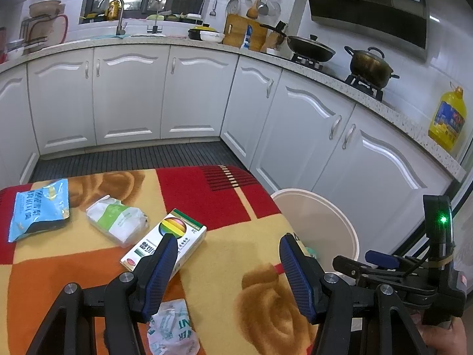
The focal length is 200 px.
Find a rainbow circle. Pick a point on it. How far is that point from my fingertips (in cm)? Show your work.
Where the fingertips would meet: pixel (227, 242), depth ≈ 13.1 cm
Rainbow circle: pixel (175, 226), depth ≈ 23.8 cm
Forward = object depth − fingertip depth = 23.8 − 13.1 = 10.7 cm
Right of the fingertips ≈ -6.4 cm
Down from the fingertips ≈ 1.0 cm
Distance = √(forward² + right² + down²) = √(10.7² + (-6.4)² + 1.0²) = 12.5 cm
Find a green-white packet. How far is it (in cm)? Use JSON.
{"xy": [124, 223], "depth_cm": 22.6}
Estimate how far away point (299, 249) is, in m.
0.10
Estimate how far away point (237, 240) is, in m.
0.28
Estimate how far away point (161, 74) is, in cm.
103.2
